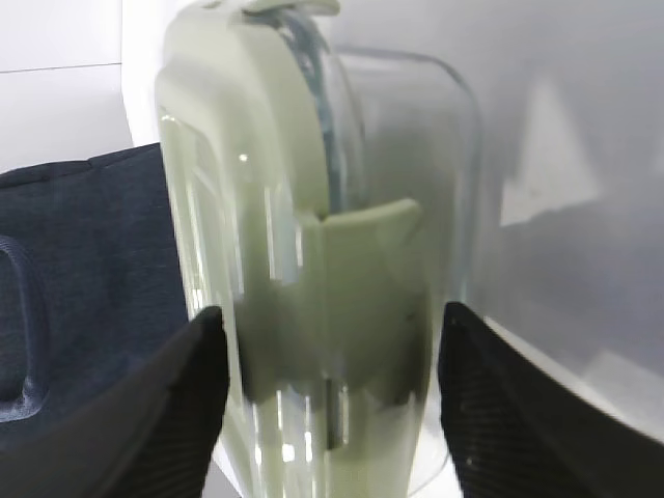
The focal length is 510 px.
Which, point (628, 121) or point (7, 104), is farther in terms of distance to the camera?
point (7, 104)

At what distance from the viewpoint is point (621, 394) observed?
99 mm

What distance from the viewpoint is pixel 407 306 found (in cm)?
8.5

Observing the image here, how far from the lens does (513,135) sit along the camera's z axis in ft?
0.355

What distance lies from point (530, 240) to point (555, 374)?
0.030 meters

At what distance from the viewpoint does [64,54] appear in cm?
70.2

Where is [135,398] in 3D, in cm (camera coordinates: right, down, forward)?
(-3.1, 2.6, 8.0)

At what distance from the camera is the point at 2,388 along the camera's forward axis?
1.109 feet

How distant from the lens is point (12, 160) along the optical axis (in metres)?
0.844

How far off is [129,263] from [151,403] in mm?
326

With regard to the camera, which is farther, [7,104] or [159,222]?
[7,104]

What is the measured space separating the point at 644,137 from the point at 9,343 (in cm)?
38.5

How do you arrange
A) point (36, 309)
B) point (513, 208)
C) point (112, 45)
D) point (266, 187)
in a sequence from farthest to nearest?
point (112, 45)
point (36, 309)
point (513, 208)
point (266, 187)

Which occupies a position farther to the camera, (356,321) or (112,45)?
(112,45)

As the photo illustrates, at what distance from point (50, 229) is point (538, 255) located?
1.171 feet

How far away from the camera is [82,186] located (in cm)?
39.5

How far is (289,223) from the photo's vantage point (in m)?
0.076

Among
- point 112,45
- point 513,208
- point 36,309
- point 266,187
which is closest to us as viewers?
point 266,187

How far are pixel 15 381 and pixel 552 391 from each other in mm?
362

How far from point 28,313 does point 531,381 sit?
31.3 cm

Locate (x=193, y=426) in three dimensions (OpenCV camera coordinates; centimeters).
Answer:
(-2.6, 3.6, 9.3)

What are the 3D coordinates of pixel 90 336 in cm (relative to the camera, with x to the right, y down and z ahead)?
(-16.9, 7.4, 35.6)

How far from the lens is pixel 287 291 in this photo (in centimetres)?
8.2
